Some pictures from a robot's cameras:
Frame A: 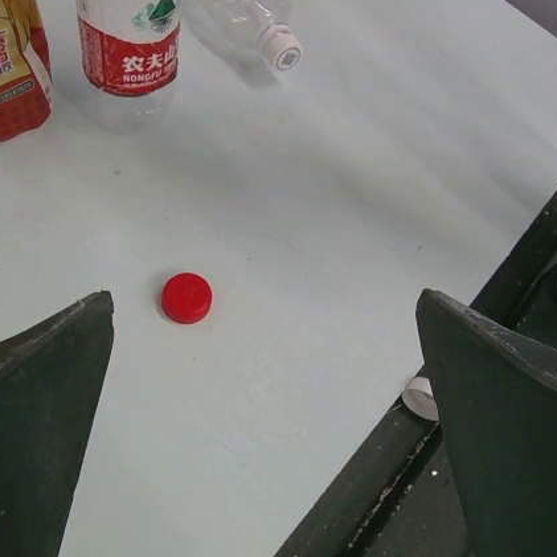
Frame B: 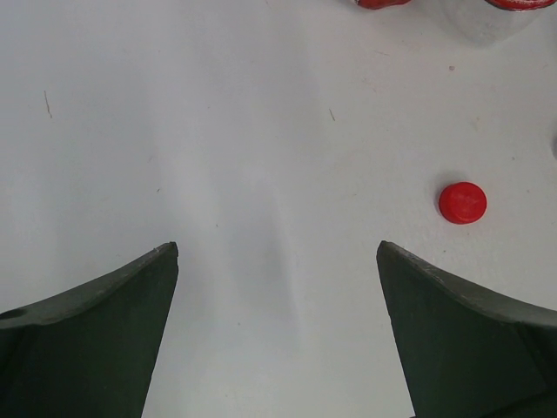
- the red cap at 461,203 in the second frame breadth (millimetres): 34
